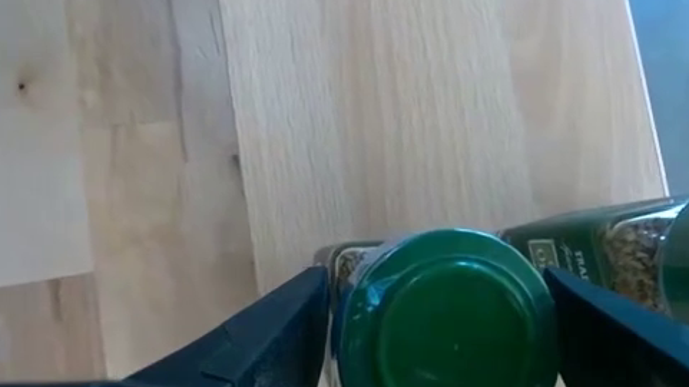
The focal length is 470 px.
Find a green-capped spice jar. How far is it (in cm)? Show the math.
Location: (446, 337)
Edge pixels: (333, 346), (557, 346)
Size in pixels = 557 - 333 = 224 px
True size ≈ 4.4 cm
Distance from the camera = focal length × true size / size in pixels = 470 × 4.4 / 224 = 9.2 cm
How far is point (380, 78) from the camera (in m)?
0.20
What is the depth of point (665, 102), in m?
1.24
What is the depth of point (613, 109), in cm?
22.4
